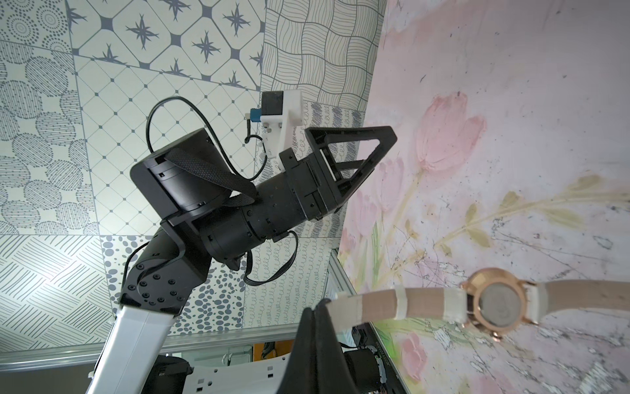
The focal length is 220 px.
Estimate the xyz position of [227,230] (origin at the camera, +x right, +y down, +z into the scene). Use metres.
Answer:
(-0.083, 0.034, 0.215)

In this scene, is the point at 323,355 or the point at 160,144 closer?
the point at 323,355

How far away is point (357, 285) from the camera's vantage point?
538 mm

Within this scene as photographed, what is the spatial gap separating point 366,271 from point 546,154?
0.372 meters

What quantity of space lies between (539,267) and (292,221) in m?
0.239

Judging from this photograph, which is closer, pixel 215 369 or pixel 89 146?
pixel 215 369

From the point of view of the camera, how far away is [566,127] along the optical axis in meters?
0.195

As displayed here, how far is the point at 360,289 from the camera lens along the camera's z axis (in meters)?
0.524

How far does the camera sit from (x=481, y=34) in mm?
273

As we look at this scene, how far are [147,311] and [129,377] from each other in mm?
93

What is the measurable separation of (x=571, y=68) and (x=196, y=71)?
0.561 metres

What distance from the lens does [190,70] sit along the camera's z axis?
1.510ft

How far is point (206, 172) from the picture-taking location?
0.179 metres

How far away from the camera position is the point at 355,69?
54.3 centimetres

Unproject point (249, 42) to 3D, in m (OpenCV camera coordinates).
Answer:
(-0.133, -0.299, 0.471)

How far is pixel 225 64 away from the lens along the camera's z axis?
472 mm

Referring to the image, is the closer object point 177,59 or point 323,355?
point 323,355
